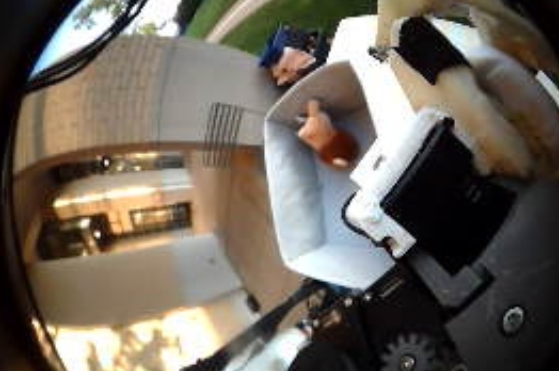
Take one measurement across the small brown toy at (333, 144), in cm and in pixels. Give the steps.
Real span ≈ 13.2 cm
Endpoints: (307, 118), (351, 162)
Span in pixels = √((351 - 307)² + (162 - 118)²) = 62 px
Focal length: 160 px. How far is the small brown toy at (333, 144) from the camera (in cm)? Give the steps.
Distance = focal length × real span / span in pixels = 160 × 13.2 / 62 = 34.1 cm
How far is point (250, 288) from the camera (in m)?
2.848
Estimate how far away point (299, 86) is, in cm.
26.1
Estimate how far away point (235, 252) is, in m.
3.093
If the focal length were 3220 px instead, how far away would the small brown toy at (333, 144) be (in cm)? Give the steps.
Distance = focal length × real span / span in pixels = 3220 × 13.2 / 62 = 685.5 cm
